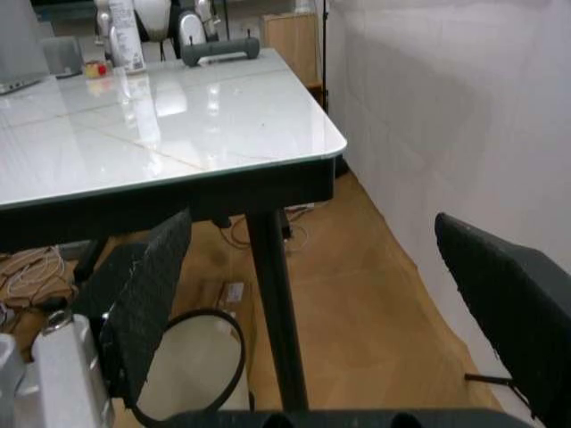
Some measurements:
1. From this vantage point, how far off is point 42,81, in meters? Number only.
0.818
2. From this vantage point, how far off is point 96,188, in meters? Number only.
0.272
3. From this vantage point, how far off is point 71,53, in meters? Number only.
1.867
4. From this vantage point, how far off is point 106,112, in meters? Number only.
0.486
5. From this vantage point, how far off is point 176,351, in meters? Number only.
0.655
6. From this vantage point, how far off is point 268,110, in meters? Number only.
0.411
